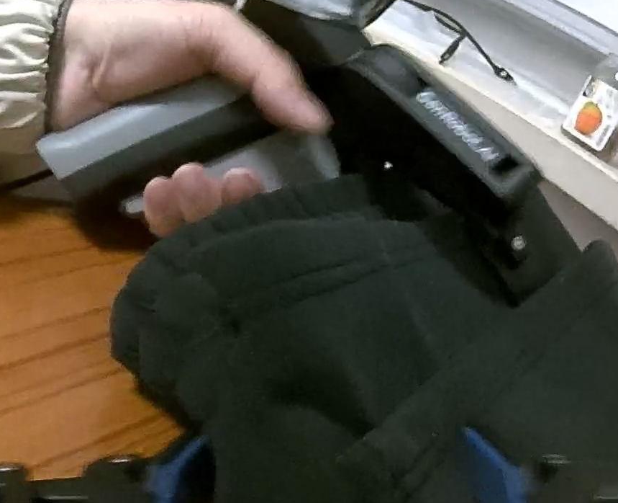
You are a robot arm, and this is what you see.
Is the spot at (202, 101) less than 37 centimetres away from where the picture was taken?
yes

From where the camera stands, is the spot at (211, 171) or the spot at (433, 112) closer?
the spot at (433, 112)

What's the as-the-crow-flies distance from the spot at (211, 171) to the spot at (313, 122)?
4.5 centimetres

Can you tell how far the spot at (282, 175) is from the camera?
21.2 centimetres

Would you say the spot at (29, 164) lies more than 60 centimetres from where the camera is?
no

